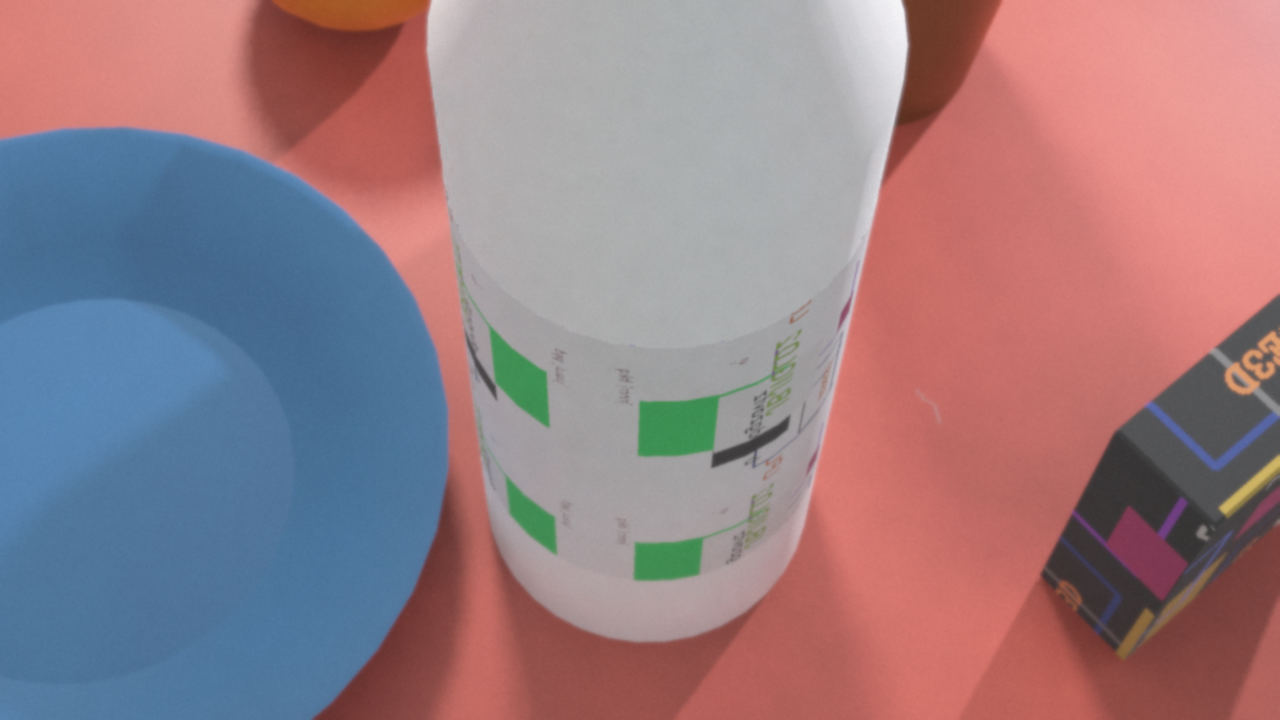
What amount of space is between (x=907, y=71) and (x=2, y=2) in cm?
24.0

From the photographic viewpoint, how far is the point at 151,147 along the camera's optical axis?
20.23 inches

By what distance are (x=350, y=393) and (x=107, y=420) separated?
5.9 cm

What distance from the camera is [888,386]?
51.3cm

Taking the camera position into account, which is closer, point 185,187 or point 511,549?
point 511,549

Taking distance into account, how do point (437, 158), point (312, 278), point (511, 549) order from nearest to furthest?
point (511, 549)
point (312, 278)
point (437, 158)

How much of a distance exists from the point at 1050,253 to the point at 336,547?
0.632ft

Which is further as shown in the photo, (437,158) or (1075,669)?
(437,158)

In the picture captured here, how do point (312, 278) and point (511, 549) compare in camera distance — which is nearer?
point (511, 549)

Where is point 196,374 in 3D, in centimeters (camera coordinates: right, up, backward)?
(-10.7, -0.3, -50.7)

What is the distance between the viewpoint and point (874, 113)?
0.322 m

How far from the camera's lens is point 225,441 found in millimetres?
499

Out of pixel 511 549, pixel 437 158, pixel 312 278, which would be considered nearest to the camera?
pixel 511 549

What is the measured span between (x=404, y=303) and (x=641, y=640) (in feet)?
0.316

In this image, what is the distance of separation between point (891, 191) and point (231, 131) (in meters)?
0.170

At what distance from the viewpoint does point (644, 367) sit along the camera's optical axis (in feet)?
1.165

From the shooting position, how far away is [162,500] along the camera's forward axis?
492 mm

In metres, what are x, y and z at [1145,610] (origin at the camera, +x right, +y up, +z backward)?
(0.110, -0.054, -0.456)

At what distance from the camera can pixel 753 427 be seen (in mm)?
387

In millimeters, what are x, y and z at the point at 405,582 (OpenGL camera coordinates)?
(-52, -49, -464)

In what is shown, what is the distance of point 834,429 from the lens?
0.507m

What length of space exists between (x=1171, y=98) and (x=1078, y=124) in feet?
0.087

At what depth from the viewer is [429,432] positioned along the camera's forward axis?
0.481 m
